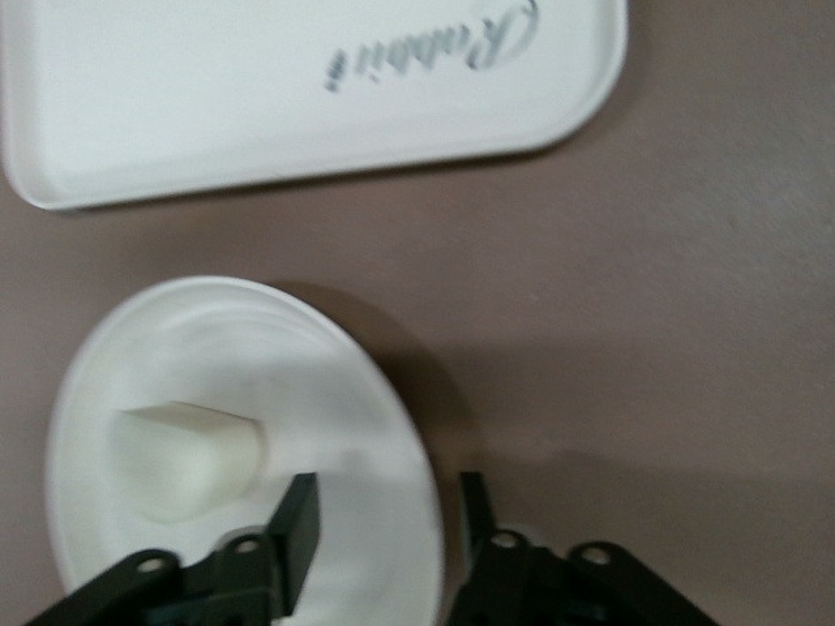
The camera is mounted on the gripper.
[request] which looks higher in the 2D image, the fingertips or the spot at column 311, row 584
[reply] the fingertips
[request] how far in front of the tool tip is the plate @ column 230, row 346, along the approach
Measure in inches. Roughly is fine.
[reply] 2
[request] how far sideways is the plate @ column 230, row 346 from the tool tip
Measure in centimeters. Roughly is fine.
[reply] left by 7
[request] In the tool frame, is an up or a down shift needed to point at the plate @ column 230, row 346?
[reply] up
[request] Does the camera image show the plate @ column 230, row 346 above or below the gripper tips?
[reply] above
